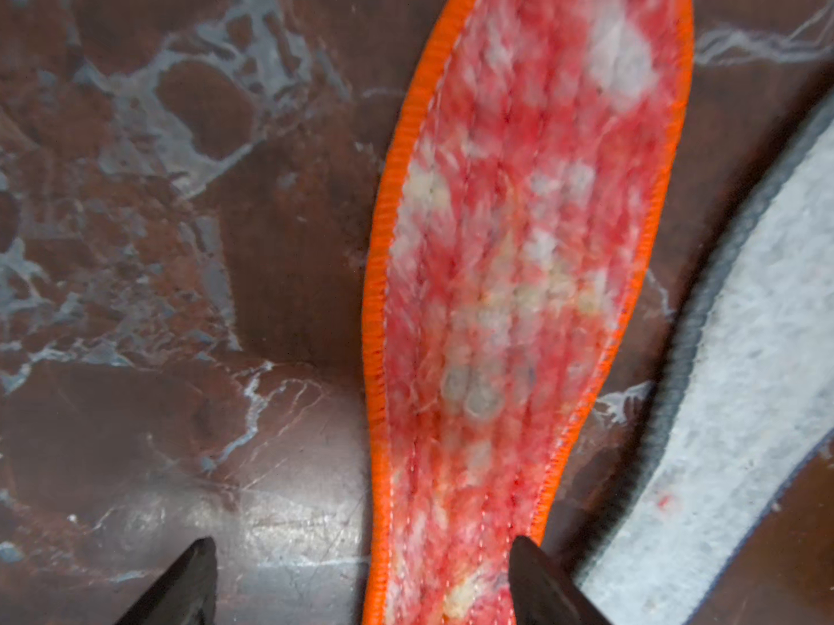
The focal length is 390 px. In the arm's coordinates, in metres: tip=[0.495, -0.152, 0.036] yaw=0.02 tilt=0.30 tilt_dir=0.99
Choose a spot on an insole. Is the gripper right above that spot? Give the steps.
Insole: pixel (529, 160)
Going straight down, the gripper lands at: (354, 507)
Gap right in the image ≈ 0.041 m
Gap up in the image ≈ 0.089 m
Image right, in the arm's axes = (cos(yaw), sin(yaw)) = (cos(0.02), sin(0.02)) = (1.000, 0.020)
Image up, in the arm's axes = (-sin(yaw), cos(yaw)) = (-0.020, 1.000)
Move = gap right × image right + gap up × image up = 0.041 × (1.000, 0.020) + 0.089 × (-0.020, 1.000) = (0.039, 0.090) m
New position = tip + move = (0.495, -0.152) + (0.039, 0.090) = (0.534, -0.062) m
Length of the move = √(0.039² + 0.090²) = 0.098 m
Lined up (within 0.02 m)? 0.098 ≥ 0.02, so no
